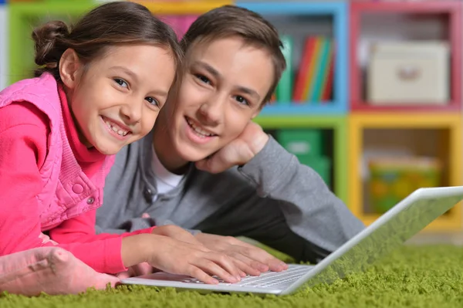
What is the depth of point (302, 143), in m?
2.496
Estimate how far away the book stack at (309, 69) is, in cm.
252.9
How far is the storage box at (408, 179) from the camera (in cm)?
255.1
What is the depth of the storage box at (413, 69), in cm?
254.7
